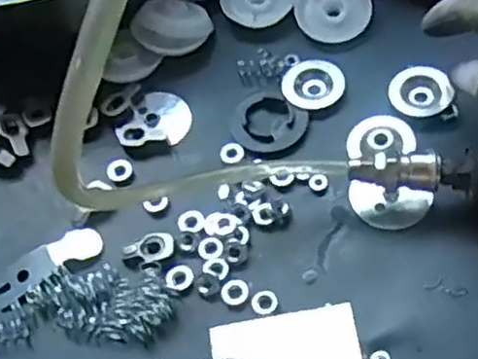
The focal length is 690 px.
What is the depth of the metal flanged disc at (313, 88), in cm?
43.2
